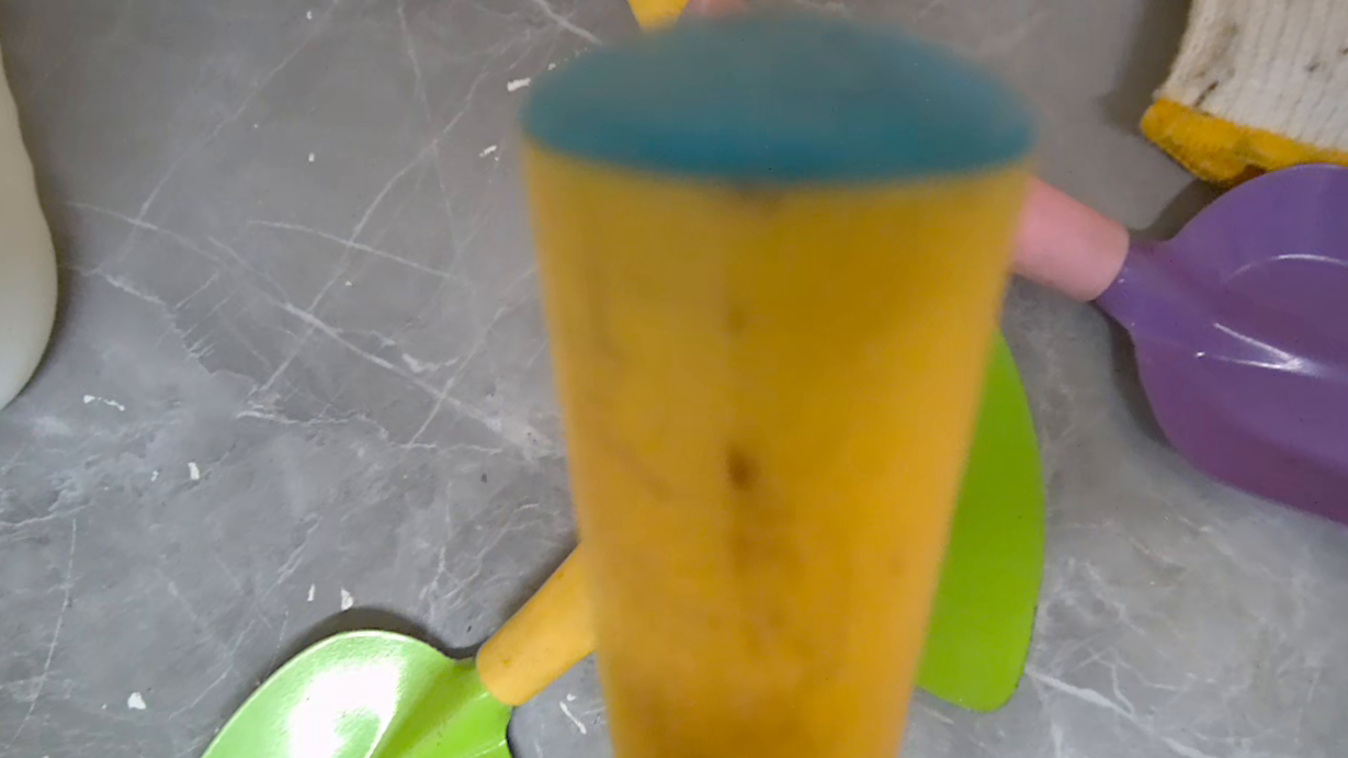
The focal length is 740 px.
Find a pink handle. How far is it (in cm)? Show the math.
Pixel: (1069, 242)
Edge pixels: (1019, 222), (1121, 268)
Apparent size = √((1121 - 1019)² + (268 - 222)²) = 112 px
Physical size ≈ 2.4 cm
Depth = focal length × physical size / apparent size = 740 × 2.4 / 112 = 15.9 cm
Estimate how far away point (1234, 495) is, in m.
0.17
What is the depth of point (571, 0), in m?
0.19
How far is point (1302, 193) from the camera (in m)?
0.16
